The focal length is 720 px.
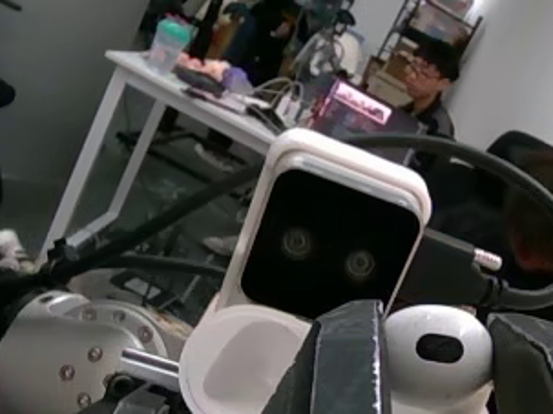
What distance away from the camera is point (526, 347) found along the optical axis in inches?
3.23

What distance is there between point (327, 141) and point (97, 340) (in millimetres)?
124

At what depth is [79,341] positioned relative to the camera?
261 millimetres

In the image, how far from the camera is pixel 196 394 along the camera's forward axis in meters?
0.157

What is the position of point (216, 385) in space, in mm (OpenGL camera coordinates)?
(-13, -39, -160)

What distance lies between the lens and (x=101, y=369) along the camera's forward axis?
10.10 inches

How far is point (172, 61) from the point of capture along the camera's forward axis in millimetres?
1960

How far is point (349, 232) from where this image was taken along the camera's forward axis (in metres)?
0.183

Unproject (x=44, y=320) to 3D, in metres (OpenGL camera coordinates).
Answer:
(-0.081, -0.041, -0.270)

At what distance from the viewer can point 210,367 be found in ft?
0.537

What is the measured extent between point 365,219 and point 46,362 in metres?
0.141

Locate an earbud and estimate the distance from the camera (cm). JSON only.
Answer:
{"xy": [431, 382], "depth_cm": 9.7}

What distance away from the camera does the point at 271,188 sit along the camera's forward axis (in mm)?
182
